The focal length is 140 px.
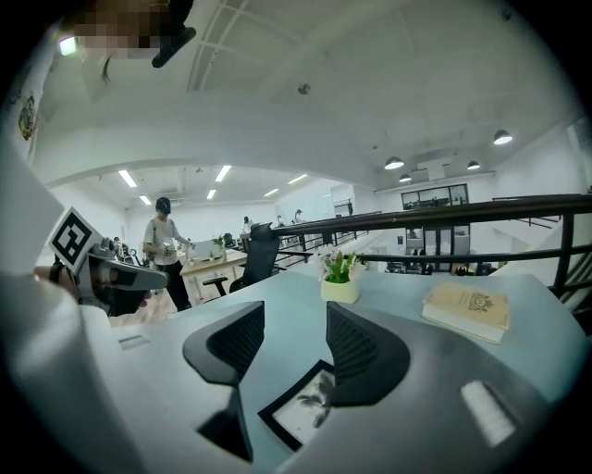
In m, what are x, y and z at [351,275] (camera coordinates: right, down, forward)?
(0.161, 0.116, 0.372)

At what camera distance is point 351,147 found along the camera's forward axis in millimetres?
3361

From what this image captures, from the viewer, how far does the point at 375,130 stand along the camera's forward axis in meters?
2.662

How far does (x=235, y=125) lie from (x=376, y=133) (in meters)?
3.273

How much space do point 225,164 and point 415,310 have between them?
2411mm

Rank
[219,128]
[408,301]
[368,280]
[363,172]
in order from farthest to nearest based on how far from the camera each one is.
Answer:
[363,172] > [219,128] > [368,280] > [408,301]

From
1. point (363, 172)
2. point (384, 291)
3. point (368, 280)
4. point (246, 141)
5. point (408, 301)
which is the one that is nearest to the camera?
point (408, 301)

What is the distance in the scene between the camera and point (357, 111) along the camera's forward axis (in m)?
2.162

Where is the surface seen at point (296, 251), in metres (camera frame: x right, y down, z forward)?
(0.010, 0.146, 1.206)

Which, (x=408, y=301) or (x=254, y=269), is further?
(x=254, y=269)

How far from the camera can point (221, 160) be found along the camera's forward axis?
5.752ft

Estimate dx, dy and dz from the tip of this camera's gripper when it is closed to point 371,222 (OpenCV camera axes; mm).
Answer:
(397, -114, 557)

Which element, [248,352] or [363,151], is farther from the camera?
[363,151]

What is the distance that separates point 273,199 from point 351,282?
5.549 m

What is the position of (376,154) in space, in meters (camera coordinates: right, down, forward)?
(2.487, -2.480, 3.610)

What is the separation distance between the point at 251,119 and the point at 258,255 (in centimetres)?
211.3

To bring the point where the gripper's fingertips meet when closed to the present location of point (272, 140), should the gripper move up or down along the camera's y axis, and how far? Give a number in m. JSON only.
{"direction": "up", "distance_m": 1.677}

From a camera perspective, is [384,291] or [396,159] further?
[396,159]

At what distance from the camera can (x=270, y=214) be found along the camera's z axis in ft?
18.084

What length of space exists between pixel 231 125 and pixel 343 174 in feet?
9.662

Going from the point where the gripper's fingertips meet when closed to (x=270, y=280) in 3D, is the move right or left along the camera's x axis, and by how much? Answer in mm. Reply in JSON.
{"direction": "left", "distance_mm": 125}

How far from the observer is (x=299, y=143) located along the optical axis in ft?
8.056

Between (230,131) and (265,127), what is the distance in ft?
1.991

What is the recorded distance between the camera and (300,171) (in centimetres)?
270.8

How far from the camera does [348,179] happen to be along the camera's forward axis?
373.8 centimetres

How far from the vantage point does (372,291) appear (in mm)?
444

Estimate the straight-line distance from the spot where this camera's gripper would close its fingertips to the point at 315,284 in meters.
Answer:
0.522
